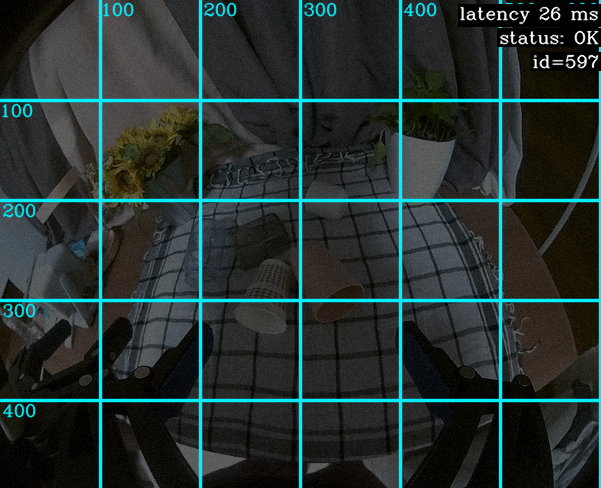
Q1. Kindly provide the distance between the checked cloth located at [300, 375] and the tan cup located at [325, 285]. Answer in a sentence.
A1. My estimate is 126 mm.

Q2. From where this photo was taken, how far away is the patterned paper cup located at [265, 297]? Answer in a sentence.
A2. I'd estimate 287 mm.

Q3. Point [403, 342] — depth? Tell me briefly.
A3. 98 mm, roughly.

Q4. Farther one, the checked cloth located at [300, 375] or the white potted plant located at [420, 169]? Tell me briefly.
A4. Probably the white potted plant.

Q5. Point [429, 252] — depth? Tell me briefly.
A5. 356 mm from the camera.

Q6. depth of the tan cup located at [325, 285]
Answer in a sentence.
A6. Its depth is about 279 mm.

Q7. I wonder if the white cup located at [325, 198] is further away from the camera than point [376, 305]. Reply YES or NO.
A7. YES

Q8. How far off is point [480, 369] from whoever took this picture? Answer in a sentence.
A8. The depth is 224 mm.

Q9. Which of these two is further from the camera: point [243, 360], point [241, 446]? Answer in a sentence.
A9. It would be point [243, 360].

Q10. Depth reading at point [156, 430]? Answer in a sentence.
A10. I'd say 40 mm.

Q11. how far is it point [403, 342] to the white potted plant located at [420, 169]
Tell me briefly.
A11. Somewhere around 366 mm.

